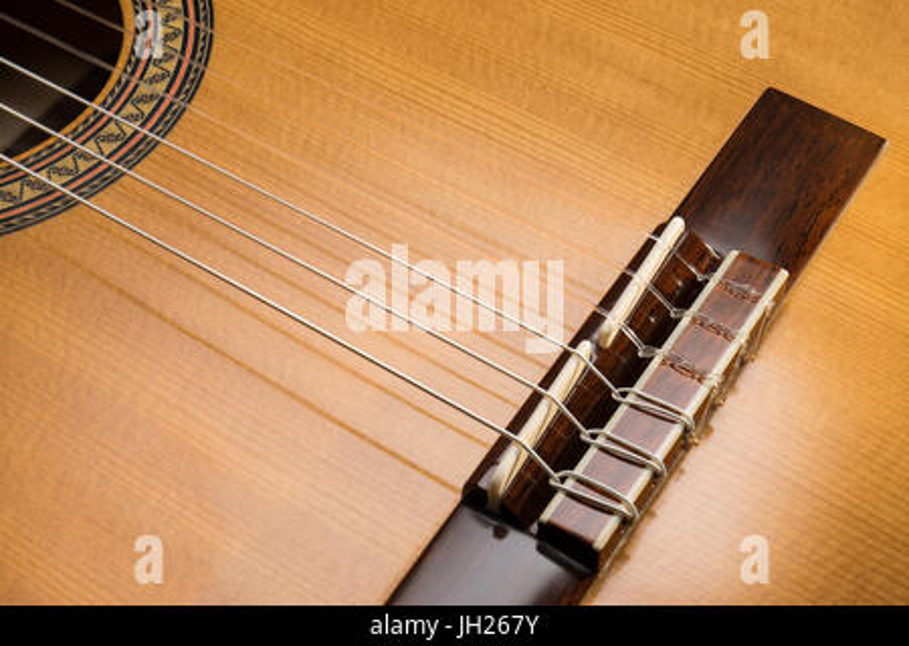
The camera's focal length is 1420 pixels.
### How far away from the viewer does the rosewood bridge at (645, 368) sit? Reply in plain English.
Somewhere near 0.348 meters.

